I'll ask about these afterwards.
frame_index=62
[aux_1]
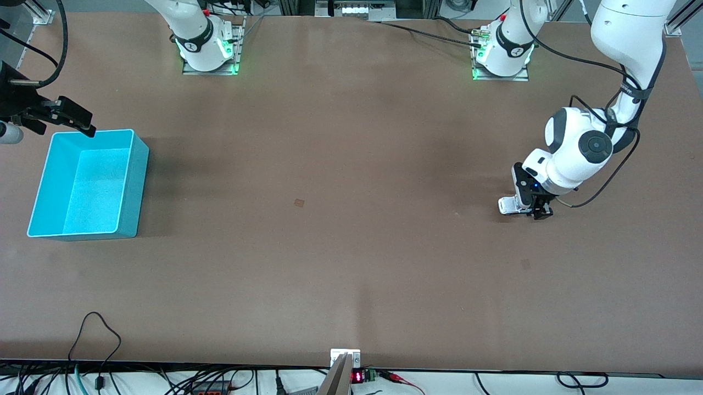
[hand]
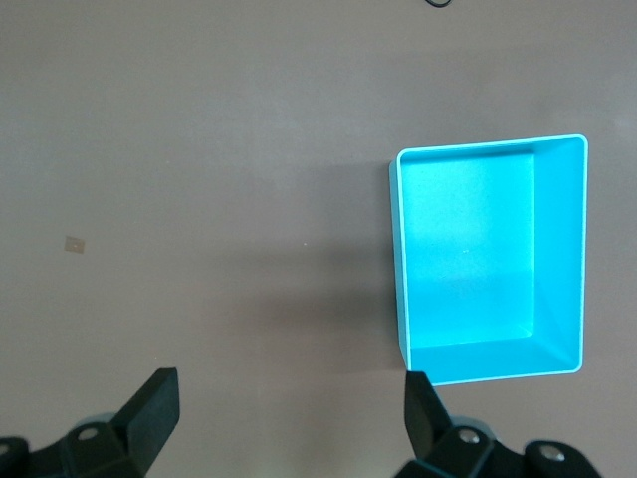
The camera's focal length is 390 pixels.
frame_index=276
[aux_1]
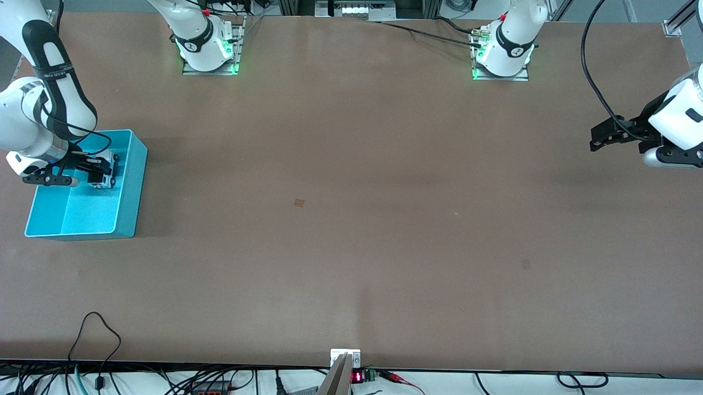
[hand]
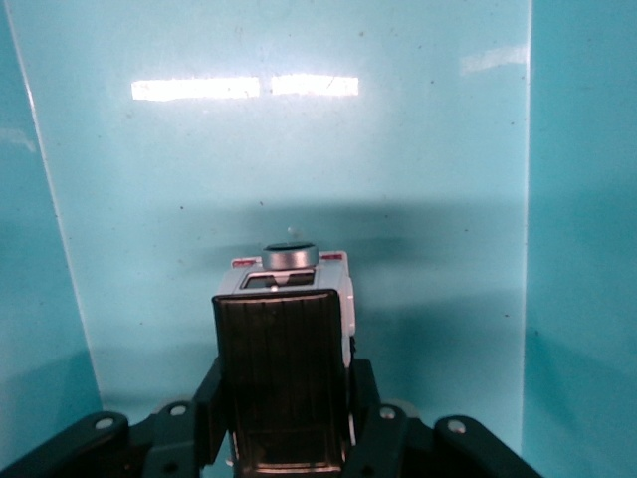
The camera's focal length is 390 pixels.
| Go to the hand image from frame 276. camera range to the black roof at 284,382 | 5 in |
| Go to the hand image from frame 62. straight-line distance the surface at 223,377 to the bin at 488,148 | 21 in |
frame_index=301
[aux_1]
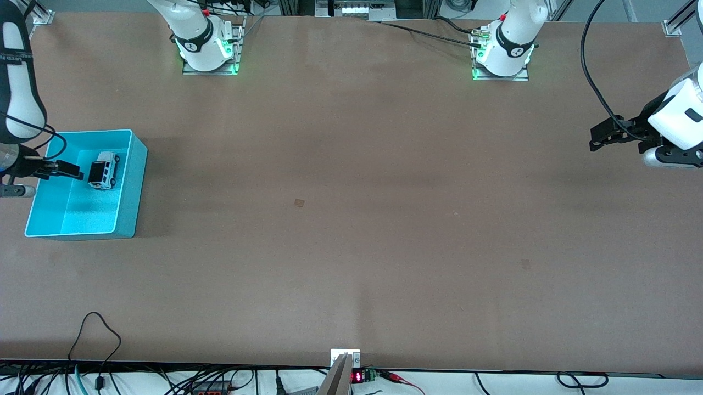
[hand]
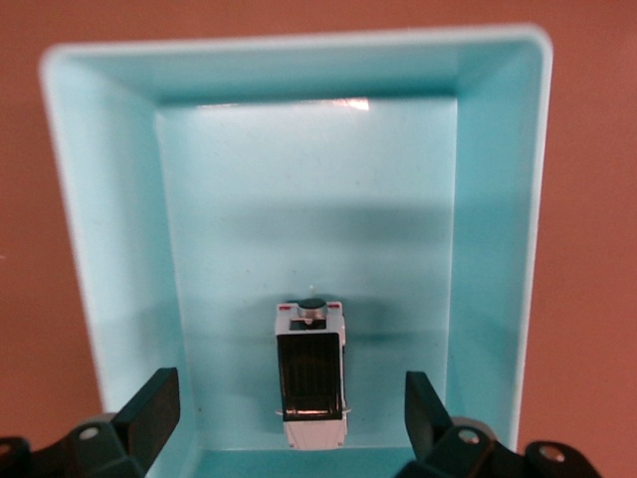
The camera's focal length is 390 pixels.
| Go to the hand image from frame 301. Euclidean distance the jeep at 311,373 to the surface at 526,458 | 7 in |
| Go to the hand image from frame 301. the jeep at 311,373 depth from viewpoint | 10 in |
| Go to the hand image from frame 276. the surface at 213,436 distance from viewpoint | 5 in |
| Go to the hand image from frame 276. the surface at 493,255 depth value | 7 in |
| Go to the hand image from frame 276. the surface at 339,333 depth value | 5 in |
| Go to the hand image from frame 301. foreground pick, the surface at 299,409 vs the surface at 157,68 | the surface at 157,68 |
